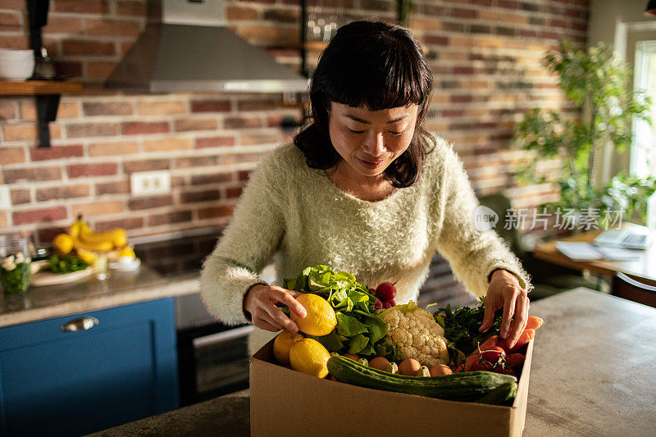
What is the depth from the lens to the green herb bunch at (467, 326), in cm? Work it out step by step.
Edges: (445, 337), (501, 309)
Physical size across the line of sight ≈ 12.0 cm
Size in pixels = √((501 − 445)² + (337 − 309)²) = 63 px
Focal length ≈ 560 px
Distance = focal length × physical size / size in pixels = 560 × 12.0 / 63 = 106.7 cm
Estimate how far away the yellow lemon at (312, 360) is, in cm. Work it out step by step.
Edges: (289, 357), (330, 357)
Physical size across the line of sight ≈ 6.4 cm
Size in pixels = 330 − 289 = 41 px
Distance = focal length × physical size / size in pixels = 560 × 6.4 / 41 = 87.4 cm
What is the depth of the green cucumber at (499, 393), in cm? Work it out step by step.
Edges: (476, 400), (513, 400)
Physical size across the line of sight ≈ 5.2 cm
Size in pixels = 513 − 476 = 37 px
Distance = focal length × physical size / size in pixels = 560 × 5.2 / 37 = 78.7 cm
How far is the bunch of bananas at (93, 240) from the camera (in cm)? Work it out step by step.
Edges: (61, 233), (134, 256)
Physical size across the line of sight ≈ 30.8 cm
Size in pixels = √((134 − 61)² + (256 − 233)²) = 77 px
Distance = focal length × physical size / size in pixels = 560 × 30.8 / 77 = 224.0 cm
